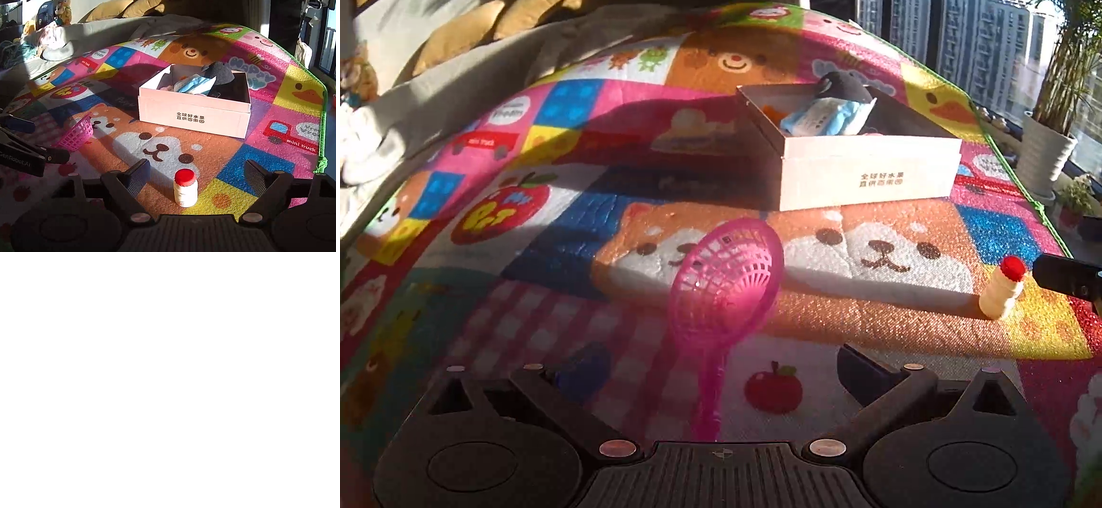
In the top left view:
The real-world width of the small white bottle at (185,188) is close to 2.6 centimeters.
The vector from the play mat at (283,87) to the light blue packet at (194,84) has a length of 28.4 centimeters.
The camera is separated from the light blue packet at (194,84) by 36.8 centimeters.
